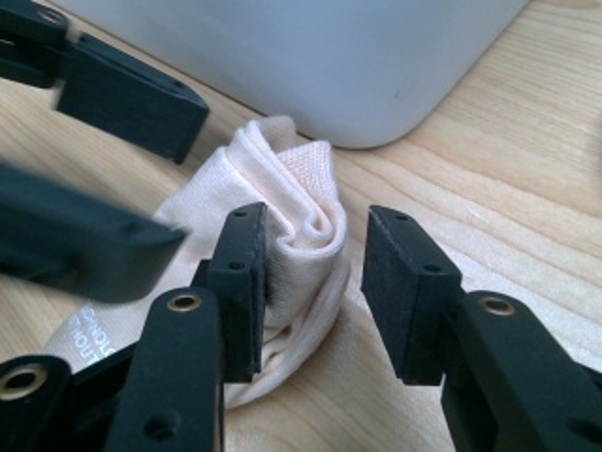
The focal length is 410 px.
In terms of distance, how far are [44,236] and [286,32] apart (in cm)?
8.4

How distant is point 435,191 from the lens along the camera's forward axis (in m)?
0.140

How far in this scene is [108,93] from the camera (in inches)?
4.42

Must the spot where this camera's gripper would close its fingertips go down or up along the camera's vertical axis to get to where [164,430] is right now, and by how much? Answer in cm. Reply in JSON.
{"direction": "down", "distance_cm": 1.7}

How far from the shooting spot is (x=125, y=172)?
158 millimetres

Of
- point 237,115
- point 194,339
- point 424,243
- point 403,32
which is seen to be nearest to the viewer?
point 194,339

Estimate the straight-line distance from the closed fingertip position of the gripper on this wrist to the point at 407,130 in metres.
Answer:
0.063

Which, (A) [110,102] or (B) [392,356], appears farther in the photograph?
(A) [110,102]

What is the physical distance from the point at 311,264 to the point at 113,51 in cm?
8.3

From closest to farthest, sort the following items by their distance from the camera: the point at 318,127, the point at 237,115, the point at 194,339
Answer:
the point at 194,339
the point at 318,127
the point at 237,115

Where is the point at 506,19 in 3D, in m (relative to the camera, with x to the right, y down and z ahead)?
(0.084, -0.084, 0.170)

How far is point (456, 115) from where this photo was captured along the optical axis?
156 millimetres

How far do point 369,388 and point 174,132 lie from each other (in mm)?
92

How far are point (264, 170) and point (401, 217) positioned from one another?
3.3cm

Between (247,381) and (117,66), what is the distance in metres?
0.090

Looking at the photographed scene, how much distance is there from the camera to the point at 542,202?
134 millimetres

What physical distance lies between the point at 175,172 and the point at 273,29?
66mm

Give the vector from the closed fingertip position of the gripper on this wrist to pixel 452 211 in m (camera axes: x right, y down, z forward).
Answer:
(0.045, -0.011, 0.023)

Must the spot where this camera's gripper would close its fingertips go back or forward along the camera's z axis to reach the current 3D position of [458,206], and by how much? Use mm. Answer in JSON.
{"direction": "forward", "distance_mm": 23}

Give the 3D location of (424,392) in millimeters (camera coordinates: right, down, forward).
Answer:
(32, 44, 108)

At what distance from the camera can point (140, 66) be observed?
0.114 metres

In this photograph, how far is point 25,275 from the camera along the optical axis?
2.78 inches

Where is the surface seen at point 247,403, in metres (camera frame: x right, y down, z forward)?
(-0.015, 0.048, 0.110)

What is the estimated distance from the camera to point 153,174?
0.156 metres

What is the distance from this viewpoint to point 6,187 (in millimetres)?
65

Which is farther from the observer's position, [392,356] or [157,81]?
[157,81]
